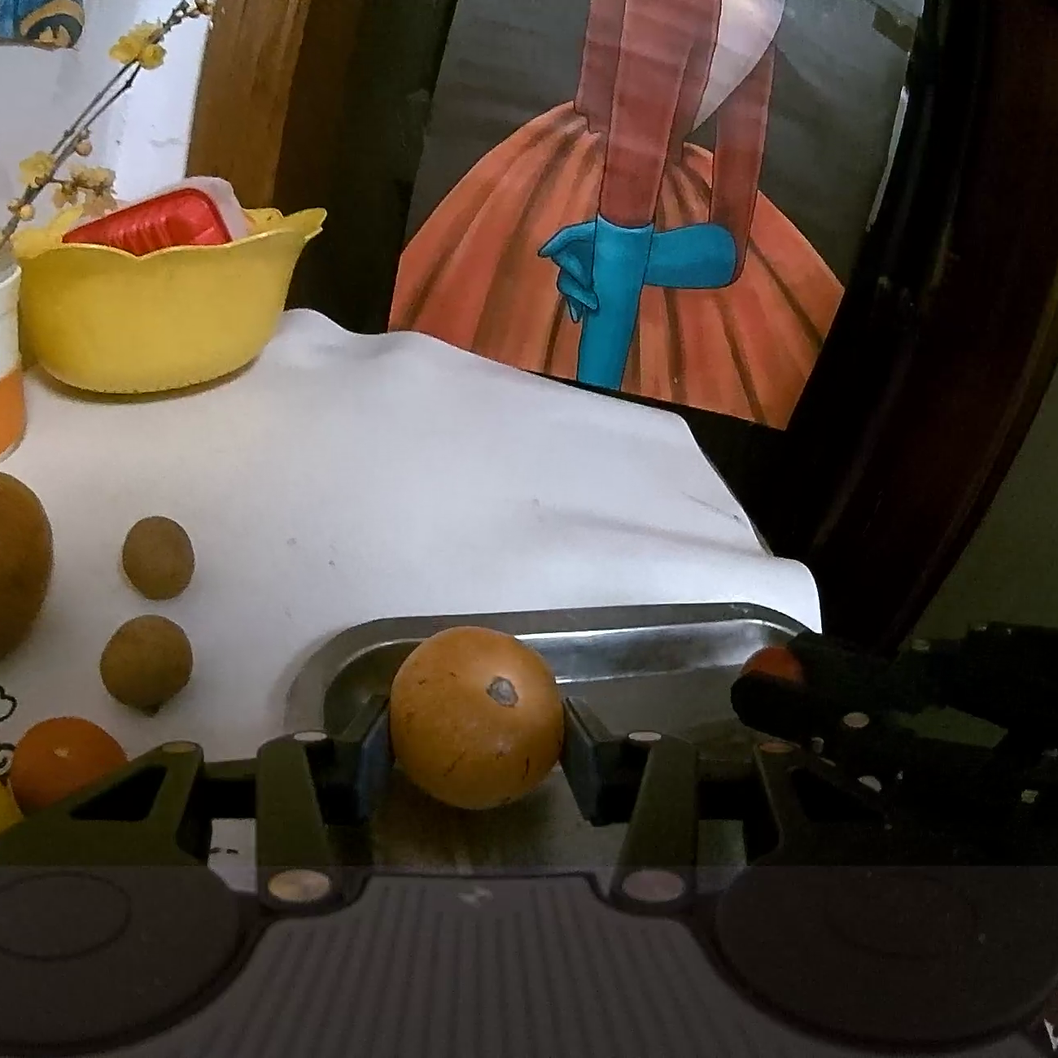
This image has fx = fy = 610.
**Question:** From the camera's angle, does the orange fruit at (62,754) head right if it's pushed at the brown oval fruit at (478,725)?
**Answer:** yes

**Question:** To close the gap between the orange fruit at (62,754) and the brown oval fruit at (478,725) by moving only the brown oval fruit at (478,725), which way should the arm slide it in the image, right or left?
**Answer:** left

